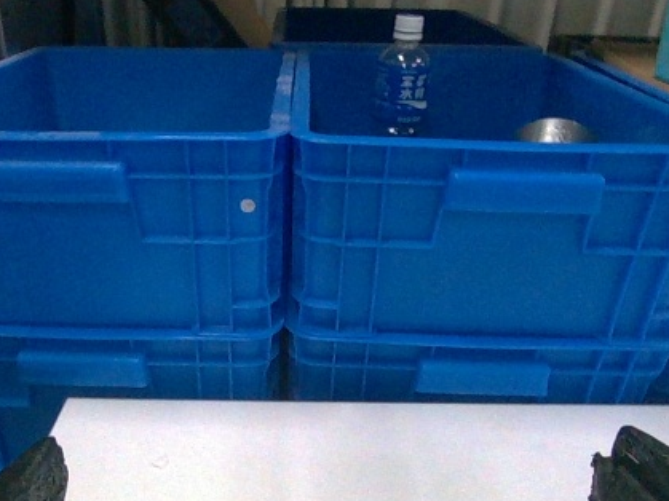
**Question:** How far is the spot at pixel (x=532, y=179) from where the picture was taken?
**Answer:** ~0.440 m.

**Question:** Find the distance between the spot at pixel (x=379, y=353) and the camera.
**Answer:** ~0.511 m.

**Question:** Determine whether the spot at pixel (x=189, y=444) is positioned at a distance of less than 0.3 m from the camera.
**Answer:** No.

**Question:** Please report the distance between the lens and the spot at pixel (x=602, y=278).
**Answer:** ~0.493 m.

